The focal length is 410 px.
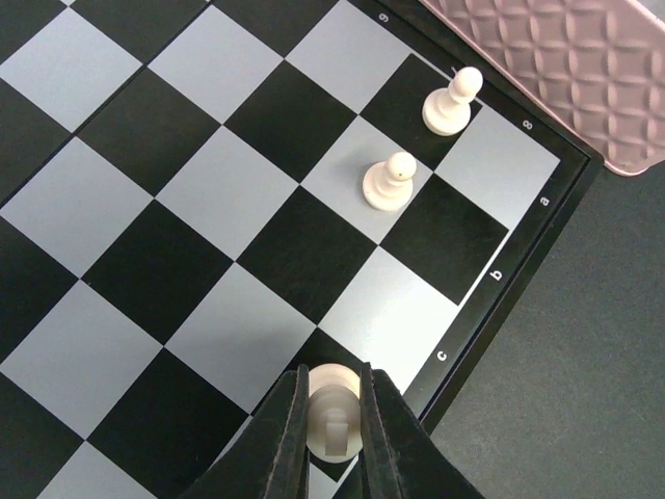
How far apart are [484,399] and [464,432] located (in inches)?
0.51

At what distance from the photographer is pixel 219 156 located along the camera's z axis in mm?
128

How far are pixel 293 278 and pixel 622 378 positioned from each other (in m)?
0.124

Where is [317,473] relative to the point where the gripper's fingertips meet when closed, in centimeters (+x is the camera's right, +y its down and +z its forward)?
(-0.5, 3.0, 1.9)

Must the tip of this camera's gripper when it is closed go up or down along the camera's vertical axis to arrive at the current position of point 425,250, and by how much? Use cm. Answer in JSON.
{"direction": "up", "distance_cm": 3.4}

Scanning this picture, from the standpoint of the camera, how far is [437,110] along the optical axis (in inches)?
5.20

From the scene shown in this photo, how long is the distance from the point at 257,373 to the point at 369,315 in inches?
1.46

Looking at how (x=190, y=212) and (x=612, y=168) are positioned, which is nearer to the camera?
(x=190, y=212)

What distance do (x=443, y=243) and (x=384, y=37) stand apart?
0.246ft

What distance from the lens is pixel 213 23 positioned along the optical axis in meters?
0.136

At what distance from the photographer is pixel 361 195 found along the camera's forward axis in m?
0.130

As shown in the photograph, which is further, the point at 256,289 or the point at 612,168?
the point at 612,168

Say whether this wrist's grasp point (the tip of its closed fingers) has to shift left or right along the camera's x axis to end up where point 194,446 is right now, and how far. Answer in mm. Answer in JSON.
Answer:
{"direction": "left", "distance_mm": 39}

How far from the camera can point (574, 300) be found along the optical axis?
0.148 m

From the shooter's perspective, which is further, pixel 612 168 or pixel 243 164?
pixel 612 168

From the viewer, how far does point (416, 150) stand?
0.135m

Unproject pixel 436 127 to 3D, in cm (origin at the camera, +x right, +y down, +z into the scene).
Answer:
(3.4, -4.1, 13.4)

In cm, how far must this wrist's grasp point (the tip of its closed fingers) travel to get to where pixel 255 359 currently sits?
3.3

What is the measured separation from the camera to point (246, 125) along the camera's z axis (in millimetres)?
131

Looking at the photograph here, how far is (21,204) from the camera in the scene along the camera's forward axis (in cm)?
11.9

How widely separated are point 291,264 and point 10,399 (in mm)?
85

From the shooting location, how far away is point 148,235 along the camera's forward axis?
0.398 feet

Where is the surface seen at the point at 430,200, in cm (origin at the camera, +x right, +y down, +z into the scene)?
(3.1, -1.7, 13.2)

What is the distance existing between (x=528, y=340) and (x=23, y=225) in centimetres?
16.7

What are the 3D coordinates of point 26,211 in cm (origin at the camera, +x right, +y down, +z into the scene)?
(-9.1, -1.2, 11.9)
